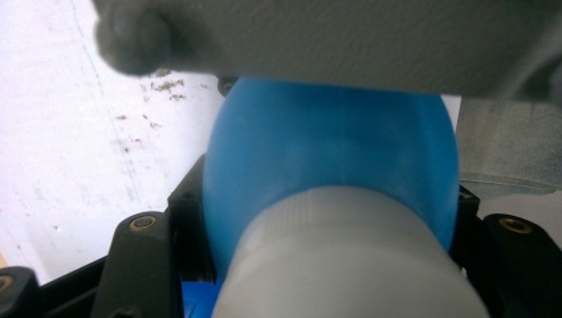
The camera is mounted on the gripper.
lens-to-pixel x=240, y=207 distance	3 in
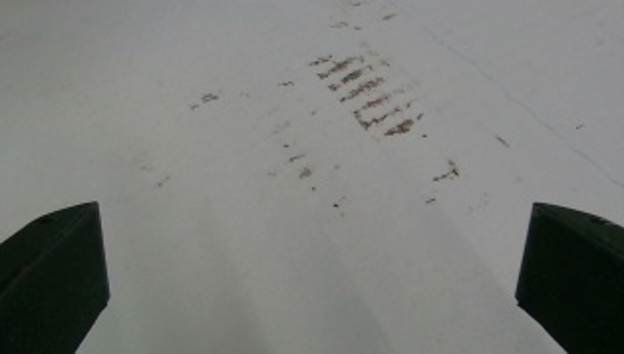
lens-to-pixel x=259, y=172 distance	8 in
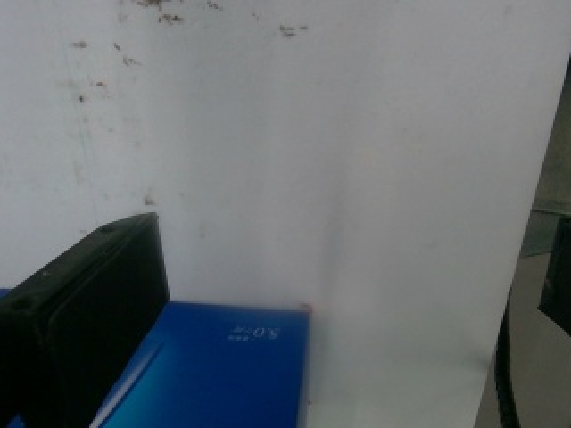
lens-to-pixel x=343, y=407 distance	13 in
